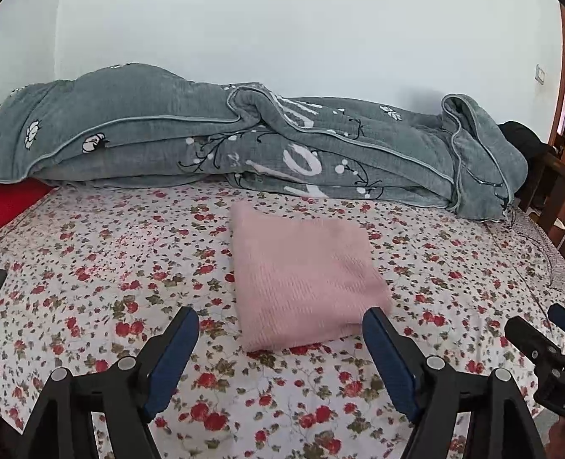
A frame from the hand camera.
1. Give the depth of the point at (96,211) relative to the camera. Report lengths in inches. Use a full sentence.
Relative to the camera, the point at (96,211) sits at a depth of 19 in.
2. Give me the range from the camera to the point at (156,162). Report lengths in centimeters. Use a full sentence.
Seen from the camera, the point at (156,162) lies at a depth of 55 cm.
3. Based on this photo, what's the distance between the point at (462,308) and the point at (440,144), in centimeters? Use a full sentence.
Taking depth into account, the point at (462,308) and the point at (440,144) are 51 cm apart.
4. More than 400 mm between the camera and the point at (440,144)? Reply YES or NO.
YES
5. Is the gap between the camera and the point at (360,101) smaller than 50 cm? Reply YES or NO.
NO
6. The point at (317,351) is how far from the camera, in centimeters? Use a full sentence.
The depth of the point at (317,351) is 28 cm.
